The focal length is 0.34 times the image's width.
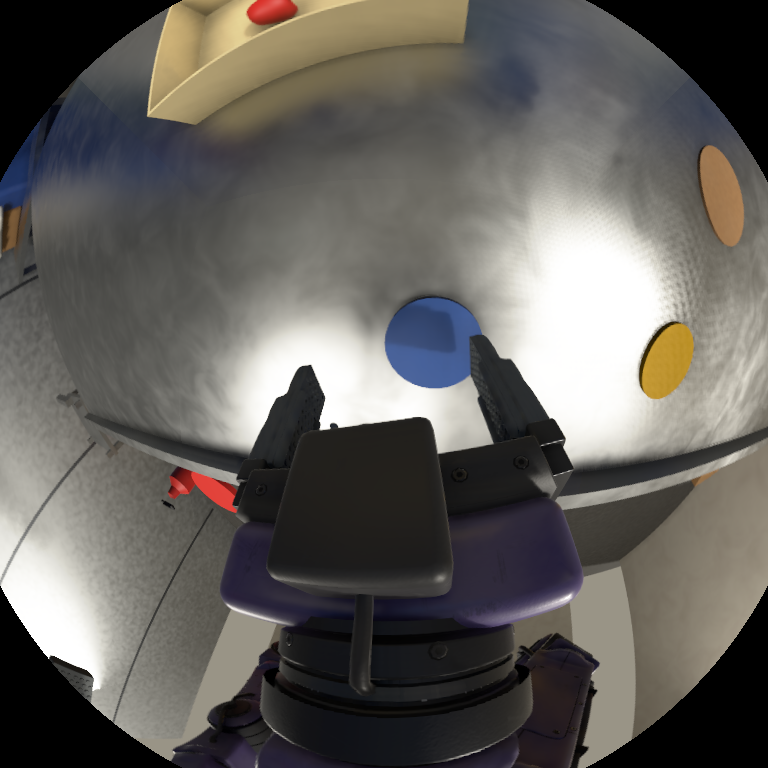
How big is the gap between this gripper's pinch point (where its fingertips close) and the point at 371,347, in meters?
0.043

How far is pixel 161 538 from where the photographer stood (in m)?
1.836

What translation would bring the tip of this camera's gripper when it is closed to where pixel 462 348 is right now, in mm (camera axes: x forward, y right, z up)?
(18, 50, 15)

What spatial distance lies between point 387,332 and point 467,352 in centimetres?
5.8

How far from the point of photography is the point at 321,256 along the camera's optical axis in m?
0.163

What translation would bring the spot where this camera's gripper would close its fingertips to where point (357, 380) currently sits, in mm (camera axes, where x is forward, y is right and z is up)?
(55, -27, -6)

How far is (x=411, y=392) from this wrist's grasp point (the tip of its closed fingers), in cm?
5.7

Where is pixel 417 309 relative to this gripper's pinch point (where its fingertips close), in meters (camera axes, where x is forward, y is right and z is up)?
(0.009, 0.017, 0.040)

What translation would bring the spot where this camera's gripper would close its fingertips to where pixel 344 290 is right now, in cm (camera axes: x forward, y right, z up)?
(1.6, -3.3, 5.6)

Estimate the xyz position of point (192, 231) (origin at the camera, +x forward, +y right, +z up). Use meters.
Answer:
(0.159, -0.169, 0.134)

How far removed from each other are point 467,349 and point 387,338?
0.186ft

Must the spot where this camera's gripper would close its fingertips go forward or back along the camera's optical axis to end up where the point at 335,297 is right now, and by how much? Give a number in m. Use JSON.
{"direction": "forward", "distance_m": 0.020}

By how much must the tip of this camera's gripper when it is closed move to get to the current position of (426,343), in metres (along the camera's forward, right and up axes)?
(0.021, 0.024, 0.019)

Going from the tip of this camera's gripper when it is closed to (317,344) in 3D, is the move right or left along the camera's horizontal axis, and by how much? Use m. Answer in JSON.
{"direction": "left", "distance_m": 0.058}

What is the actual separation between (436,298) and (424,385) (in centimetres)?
6.7

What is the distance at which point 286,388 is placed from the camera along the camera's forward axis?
232 mm

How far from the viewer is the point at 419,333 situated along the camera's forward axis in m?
0.176

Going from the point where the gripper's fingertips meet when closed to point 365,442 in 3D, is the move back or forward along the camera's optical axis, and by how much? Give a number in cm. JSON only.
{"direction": "back", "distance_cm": 10.5}

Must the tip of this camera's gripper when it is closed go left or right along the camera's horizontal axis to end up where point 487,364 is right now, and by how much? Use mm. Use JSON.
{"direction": "right", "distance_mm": 44}

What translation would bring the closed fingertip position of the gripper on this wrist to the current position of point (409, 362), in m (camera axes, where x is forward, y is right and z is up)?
(0.031, 0.013, 0.006)
